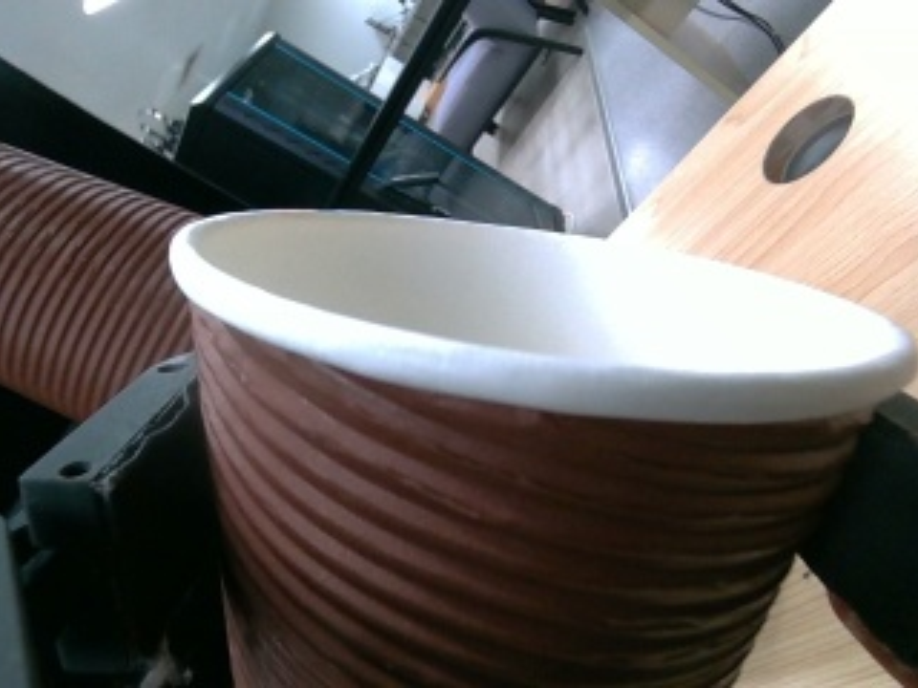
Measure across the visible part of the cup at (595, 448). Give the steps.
Physical span ~ 6.6 cm
Opposite edges: (210, 448), (853, 448)
Span in the image = 853 - 210 = 643 px
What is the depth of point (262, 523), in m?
0.061
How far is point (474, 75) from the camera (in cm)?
297.6
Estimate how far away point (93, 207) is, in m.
0.182
